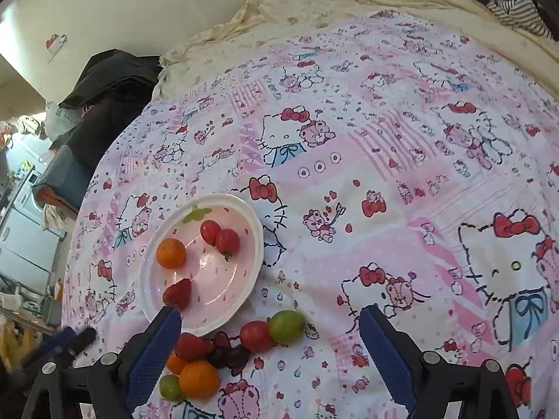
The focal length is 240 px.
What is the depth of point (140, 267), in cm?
32.4
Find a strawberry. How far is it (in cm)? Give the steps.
Pixel: (178, 293)
Edges: (167, 287), (191, 297)
Apparent span = sqrt((191 - 167)^2 + (297 - 287)^2) = 26 px
Real span ≈ 3.2 cm
Distance = focal length * real span / apparent span = 240 * 3.2 / 26 = 29.5 cm
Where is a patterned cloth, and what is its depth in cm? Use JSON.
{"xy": [398, 169], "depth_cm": 23.2}
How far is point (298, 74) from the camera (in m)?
0.42
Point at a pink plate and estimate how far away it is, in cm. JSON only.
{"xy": [254, 232], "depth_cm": 28.2}
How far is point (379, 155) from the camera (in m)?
0.25
